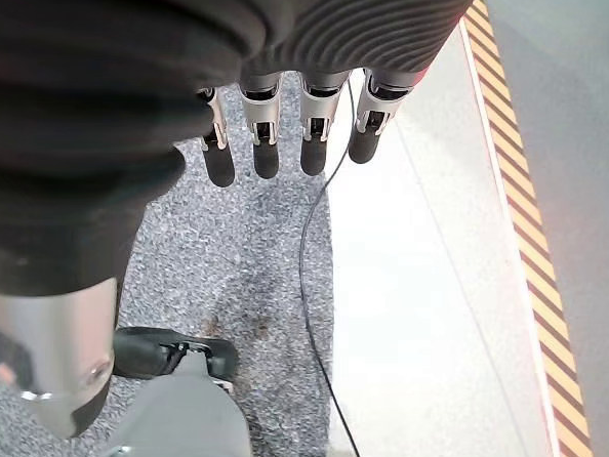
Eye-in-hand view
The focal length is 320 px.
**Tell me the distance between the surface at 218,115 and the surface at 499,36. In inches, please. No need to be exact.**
43 in

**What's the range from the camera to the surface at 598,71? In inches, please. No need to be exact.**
39 in

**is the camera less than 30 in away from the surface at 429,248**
Yes

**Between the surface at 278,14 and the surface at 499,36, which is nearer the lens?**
The surface at 278,14

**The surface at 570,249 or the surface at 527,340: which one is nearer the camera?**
The surface at 527,340

